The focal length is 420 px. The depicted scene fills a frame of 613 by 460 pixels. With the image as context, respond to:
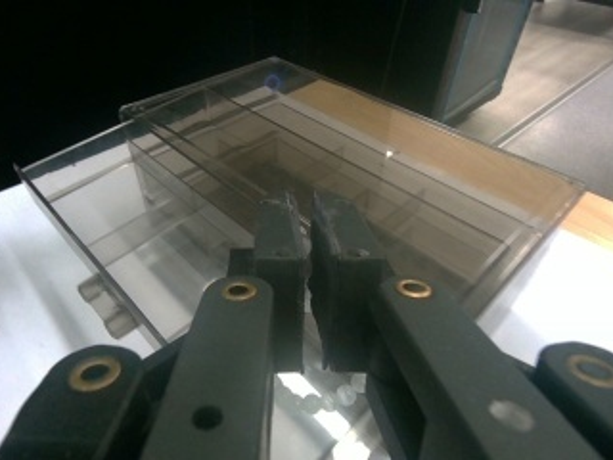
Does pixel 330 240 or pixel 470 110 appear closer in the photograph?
pixel 330 240

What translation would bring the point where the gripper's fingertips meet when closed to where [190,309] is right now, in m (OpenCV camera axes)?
(-0.077, 0.047, 0.162)

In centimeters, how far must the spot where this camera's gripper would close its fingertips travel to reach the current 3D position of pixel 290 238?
2.4

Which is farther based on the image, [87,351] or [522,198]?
[522,198]

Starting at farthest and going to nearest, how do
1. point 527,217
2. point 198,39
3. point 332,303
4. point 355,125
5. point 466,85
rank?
point 466,85
point 198,39
point 355,125
point 527,217
point 332,303

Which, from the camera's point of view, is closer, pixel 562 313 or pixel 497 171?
pixel 497 171

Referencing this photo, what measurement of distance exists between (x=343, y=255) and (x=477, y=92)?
6.809ft

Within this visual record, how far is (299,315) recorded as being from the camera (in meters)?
0.085

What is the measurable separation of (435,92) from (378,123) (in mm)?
1415

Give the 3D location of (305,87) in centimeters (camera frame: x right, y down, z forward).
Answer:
(-0.1, -10.7, 31.3)

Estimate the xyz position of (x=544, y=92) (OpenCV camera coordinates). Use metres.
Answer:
(1.255, -0.726, 2.304)

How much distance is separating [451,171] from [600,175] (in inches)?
72.55

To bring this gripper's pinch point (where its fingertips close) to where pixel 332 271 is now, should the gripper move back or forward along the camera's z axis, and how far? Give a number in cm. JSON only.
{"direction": "back", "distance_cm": 3.1}

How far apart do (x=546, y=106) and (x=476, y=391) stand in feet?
8.261

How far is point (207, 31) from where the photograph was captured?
4.204 ft

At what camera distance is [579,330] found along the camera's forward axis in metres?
0.279

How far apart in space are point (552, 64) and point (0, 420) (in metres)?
3.132

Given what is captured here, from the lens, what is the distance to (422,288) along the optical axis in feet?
0.252

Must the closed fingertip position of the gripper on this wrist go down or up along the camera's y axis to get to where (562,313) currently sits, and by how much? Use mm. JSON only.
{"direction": "down", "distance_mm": 49}

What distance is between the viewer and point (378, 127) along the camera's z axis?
272mm

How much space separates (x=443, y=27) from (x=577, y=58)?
1.880m

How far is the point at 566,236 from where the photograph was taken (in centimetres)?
34.6

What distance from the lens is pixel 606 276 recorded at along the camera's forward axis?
1.033 feet

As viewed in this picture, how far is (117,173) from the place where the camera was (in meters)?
0.266

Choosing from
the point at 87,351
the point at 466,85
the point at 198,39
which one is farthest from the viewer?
the point at 466,85

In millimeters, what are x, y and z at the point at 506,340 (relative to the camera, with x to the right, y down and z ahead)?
(124, 69, 270)

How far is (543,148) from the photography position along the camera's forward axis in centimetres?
187.3
